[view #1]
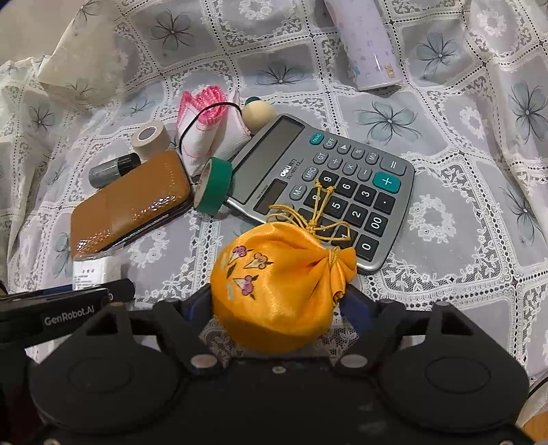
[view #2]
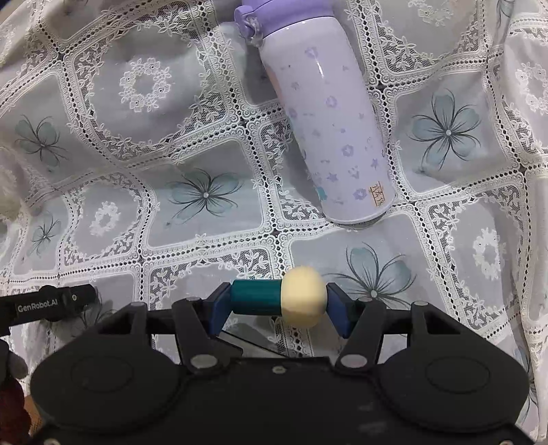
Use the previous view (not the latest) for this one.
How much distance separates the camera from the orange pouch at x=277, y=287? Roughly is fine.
It's about 4in away.
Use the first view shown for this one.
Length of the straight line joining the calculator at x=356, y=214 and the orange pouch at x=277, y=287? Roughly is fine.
My estimate is 4in.
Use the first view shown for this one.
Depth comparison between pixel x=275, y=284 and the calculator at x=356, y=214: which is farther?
The calculator at x=356, y=214.
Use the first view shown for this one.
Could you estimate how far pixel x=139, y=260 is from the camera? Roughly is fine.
I'd estimate 8in.
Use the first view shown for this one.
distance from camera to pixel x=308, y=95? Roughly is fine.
Somewhere near 12in.
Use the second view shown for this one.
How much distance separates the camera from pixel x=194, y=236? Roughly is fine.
8in, roughly.
